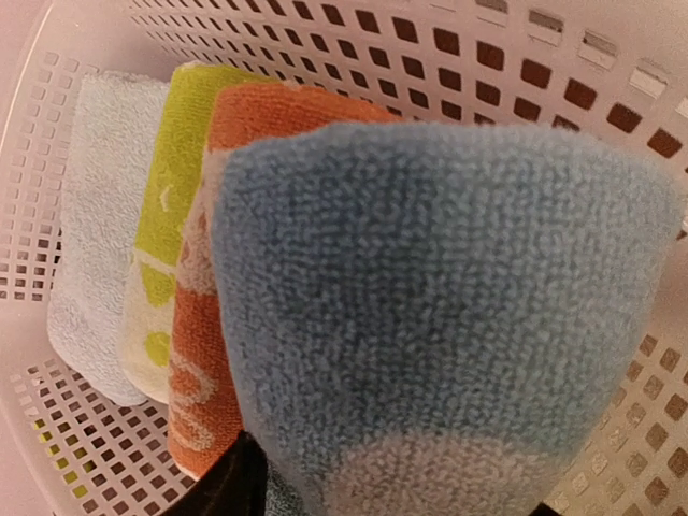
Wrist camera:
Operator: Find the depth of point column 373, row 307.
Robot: 0.060 m
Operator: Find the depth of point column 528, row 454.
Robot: 0.056 m
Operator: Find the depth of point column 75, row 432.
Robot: 0.153 m
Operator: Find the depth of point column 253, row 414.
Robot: 0.070 m
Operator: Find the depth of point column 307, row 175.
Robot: 0.059 m
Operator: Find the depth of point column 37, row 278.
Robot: 0.186 m
